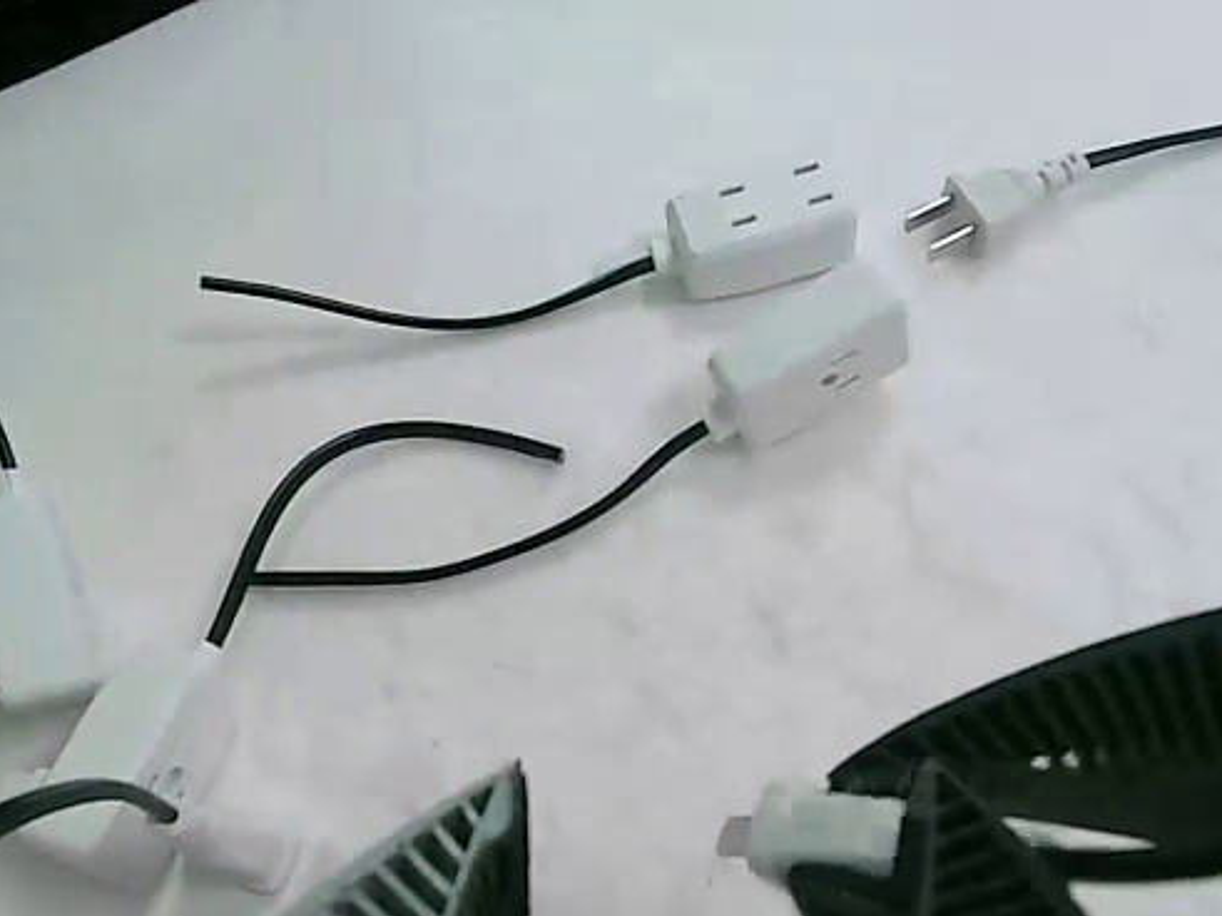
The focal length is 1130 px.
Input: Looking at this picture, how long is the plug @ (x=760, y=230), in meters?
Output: About 0.050 m
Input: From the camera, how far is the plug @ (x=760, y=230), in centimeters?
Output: About 27.9 cm
